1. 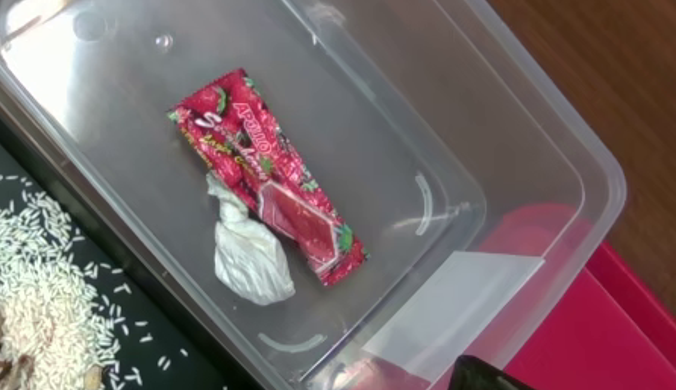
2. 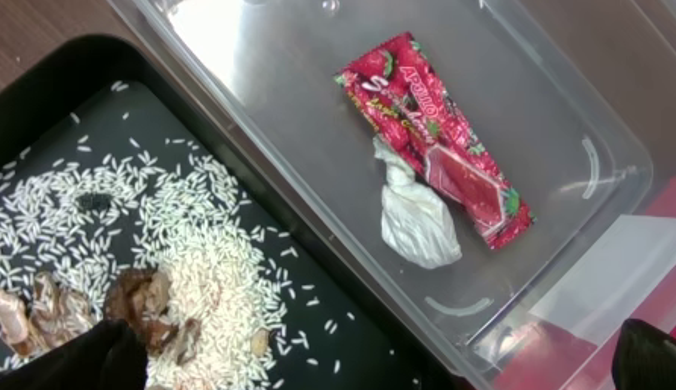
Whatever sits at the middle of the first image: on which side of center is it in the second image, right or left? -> right
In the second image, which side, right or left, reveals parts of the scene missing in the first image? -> left
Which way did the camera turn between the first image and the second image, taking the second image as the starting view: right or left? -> right
